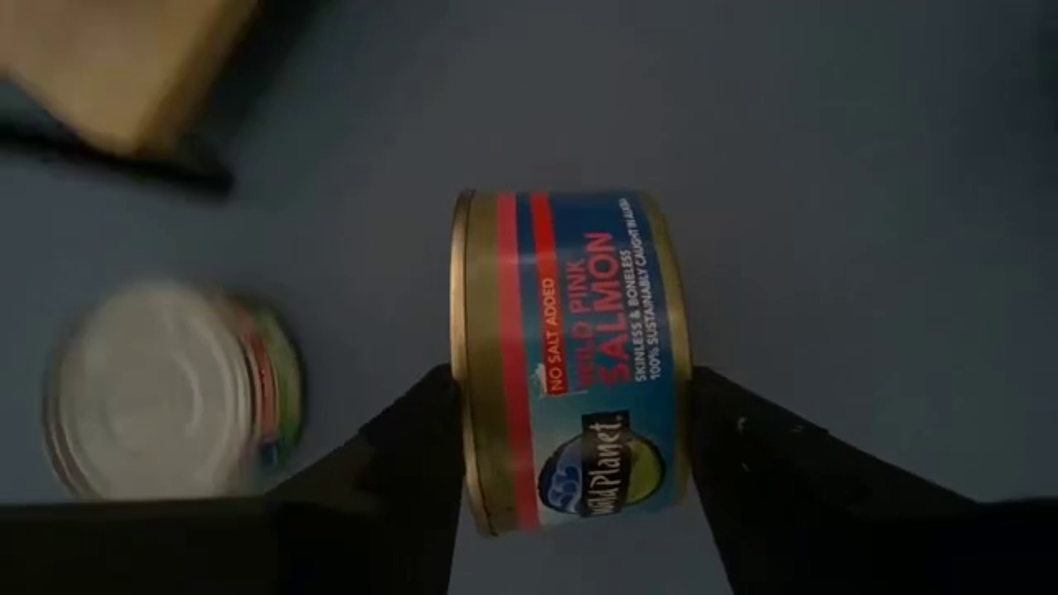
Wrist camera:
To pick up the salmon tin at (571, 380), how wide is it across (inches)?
1.8
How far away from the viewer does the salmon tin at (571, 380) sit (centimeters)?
9.8
